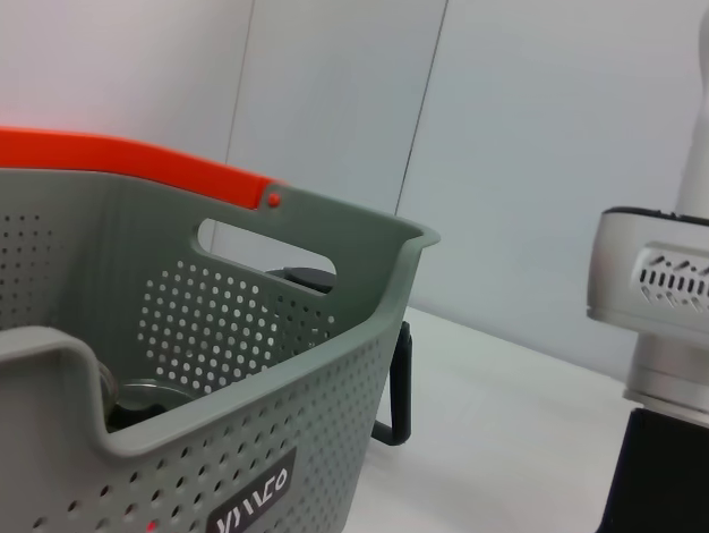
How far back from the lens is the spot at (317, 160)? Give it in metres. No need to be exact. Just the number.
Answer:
0.74
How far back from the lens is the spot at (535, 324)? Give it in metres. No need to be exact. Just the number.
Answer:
0.87
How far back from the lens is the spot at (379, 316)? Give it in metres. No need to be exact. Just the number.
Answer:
0.32
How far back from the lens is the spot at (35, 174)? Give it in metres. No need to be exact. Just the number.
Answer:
0.42
